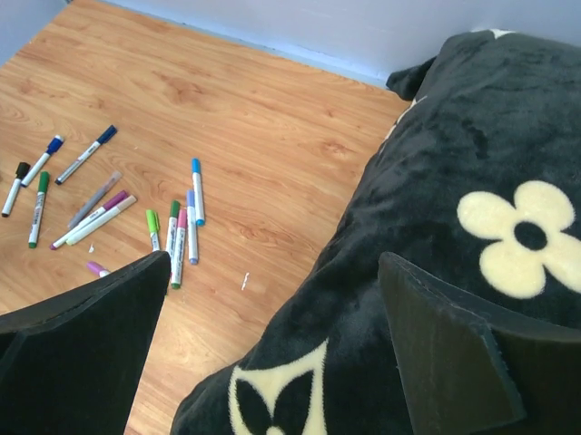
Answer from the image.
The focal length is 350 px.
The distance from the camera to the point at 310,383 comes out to 276 millimeters.
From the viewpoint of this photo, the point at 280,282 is 496 millimeters away.
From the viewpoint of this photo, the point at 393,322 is 130 millimeters away.
